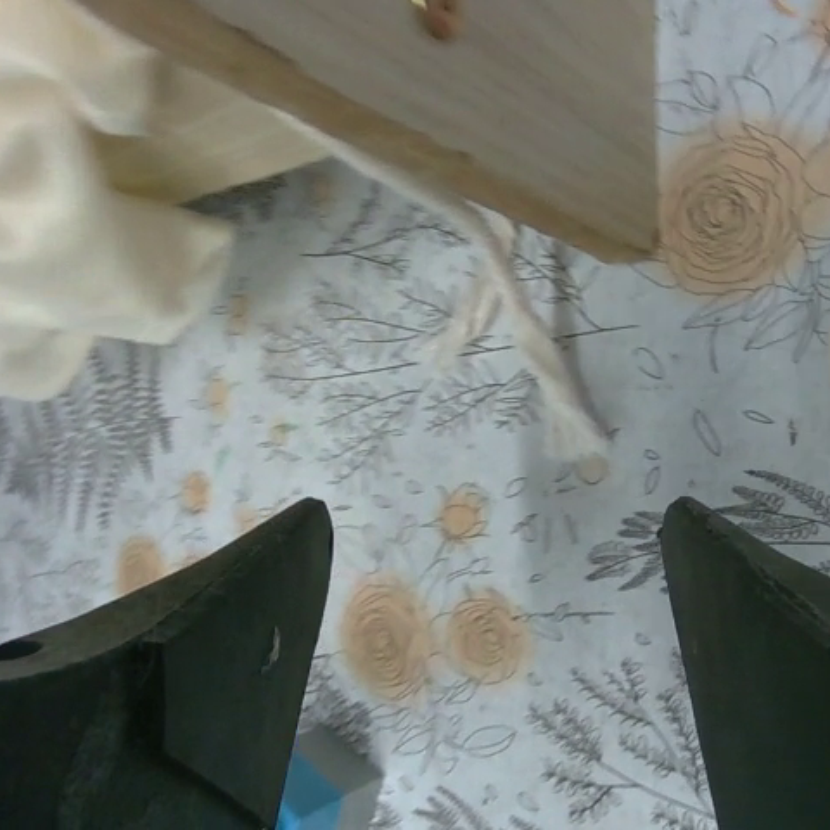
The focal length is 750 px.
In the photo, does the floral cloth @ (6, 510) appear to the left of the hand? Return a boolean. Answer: True
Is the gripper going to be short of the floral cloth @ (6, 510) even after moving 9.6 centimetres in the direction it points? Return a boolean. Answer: True
